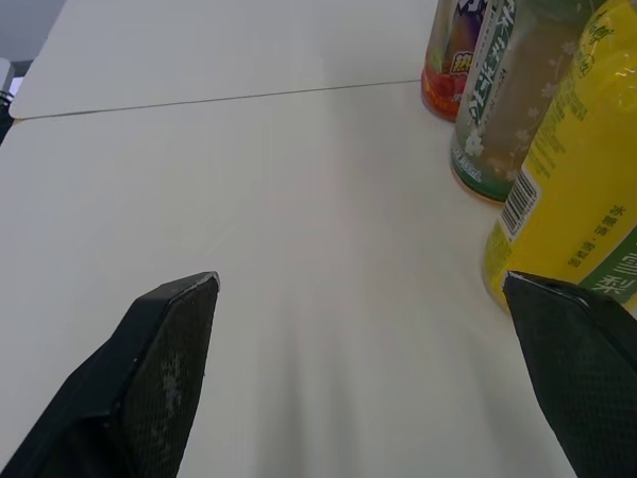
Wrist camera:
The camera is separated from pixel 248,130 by 264 millimetres.
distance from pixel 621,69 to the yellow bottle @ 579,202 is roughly 40 millimetres
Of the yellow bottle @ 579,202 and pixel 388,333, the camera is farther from pixel 388,333.
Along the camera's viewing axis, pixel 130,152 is 261 millimetres out.
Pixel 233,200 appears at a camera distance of 232 millimetres.
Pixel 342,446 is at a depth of 155 millimetres.
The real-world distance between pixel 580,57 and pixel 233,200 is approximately 170 millimetres.
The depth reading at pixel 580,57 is 119 millimetres.
